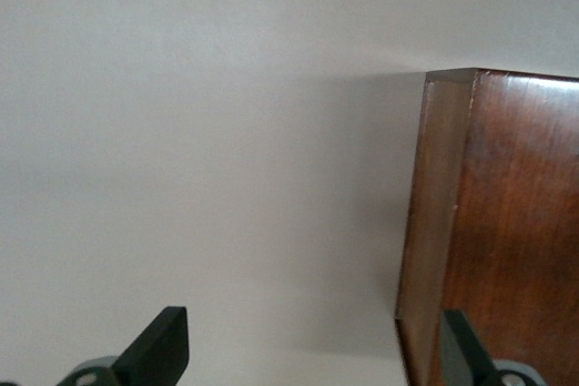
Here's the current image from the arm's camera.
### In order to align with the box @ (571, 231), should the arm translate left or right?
I'm going with right.

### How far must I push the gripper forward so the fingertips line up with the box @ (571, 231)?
7.7 inches forward.

